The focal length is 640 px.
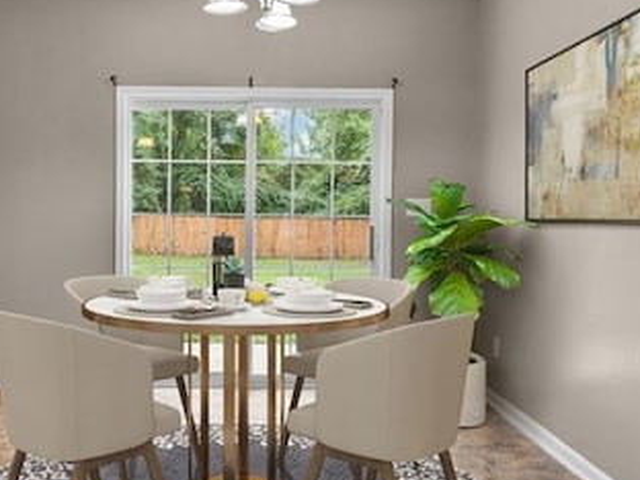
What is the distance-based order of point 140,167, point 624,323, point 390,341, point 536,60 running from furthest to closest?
1. point 140,167
2. point 536,60
3. point 624,323
4. point 390,341

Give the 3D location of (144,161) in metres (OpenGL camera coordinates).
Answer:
(-1.21, 0.54, -4.28)

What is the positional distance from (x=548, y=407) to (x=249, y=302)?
6.03 feet

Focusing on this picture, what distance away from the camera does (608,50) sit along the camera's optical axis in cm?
282

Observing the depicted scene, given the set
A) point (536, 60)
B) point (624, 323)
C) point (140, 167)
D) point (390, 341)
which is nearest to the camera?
point (390, 341)

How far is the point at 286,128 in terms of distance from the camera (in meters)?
4.36

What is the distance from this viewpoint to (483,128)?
433 centimetres

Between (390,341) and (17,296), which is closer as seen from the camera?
(390,341)

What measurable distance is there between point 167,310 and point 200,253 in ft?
7.01

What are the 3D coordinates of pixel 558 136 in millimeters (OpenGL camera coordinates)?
(1158, 512, -3268)

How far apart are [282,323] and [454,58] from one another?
116 inches

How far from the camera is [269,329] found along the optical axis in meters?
2.06

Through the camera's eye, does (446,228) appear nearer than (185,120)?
Yes

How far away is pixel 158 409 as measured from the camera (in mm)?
2122

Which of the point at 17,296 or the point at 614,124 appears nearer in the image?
the point at 614,124

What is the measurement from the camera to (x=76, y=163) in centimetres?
417

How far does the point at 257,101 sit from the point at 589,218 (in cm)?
226

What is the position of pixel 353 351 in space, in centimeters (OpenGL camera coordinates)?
(9, -33, -195)

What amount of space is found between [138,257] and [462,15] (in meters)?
2.74

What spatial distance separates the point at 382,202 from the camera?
4417 millimetres

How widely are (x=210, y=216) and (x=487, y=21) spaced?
222cm

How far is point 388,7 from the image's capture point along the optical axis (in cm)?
436

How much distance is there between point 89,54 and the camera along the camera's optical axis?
4152 millimetres
